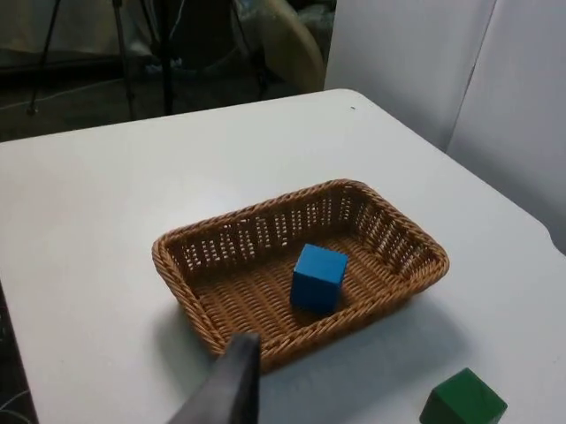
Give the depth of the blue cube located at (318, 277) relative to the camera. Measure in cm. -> 56.4
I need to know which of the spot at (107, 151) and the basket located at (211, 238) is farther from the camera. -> spot at (107, 151)
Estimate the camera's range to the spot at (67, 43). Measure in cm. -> 238.4
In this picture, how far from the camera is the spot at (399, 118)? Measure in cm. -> 108.8
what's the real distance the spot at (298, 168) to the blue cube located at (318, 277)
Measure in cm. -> 31.4
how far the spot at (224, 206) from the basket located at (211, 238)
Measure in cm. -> 13.5
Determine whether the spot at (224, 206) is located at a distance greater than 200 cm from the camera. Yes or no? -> No.
